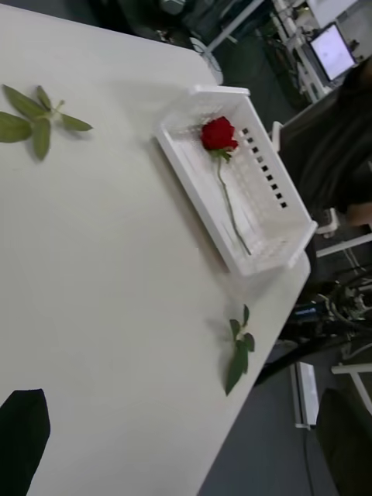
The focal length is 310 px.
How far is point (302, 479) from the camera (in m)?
1.85
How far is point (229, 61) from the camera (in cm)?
344.9
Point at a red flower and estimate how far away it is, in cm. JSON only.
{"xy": [220, 133], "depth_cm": 68.8}
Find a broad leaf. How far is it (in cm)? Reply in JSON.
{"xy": [25, 105], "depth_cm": 40.5}
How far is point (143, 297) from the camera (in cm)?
44.4
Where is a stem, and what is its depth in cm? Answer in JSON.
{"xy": [239, 236], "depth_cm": 67.6}
